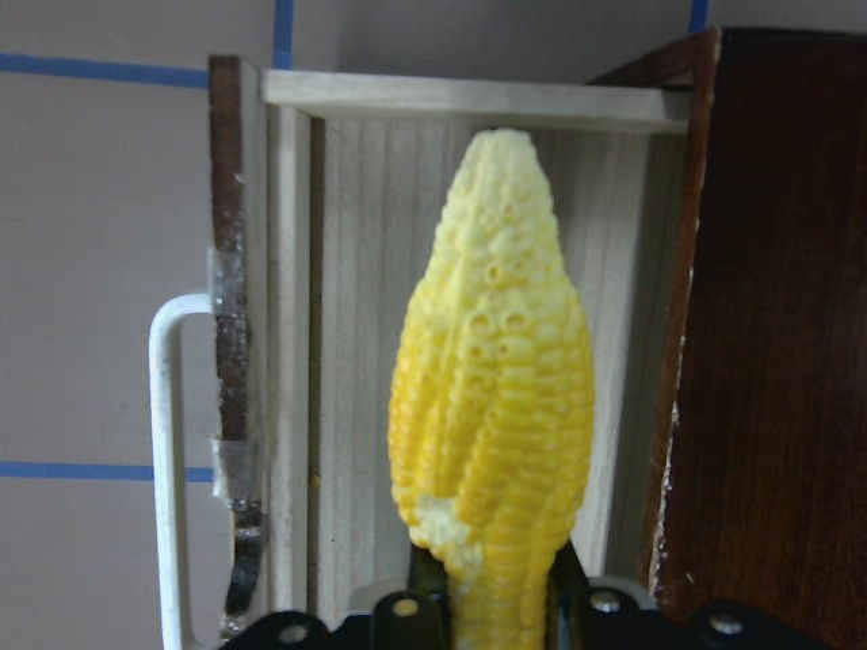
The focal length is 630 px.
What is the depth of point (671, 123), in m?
0.21
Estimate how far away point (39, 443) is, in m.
0.38
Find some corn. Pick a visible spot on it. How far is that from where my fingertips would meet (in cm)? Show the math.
Where the fingertips would meet: at (485, 552), depth ≈ 16.0 cm
Corn: at (492, 385), depth ≈ 11.6 cm
Ahead = object depth - fingertip depth = 11.6 - 16.0 = -4.4 cm
Right of the fingertips ≈ -0.2 cm
Down from the fingertips ≈ -4.7 cm
Straight-line distance = sqrt(ahead^2 + right^2 + down^2) = sqrt((-4.4)^2 + (-0.2)^2 + (-4.7)^2) = 6.4 cm
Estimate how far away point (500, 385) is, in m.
0.12
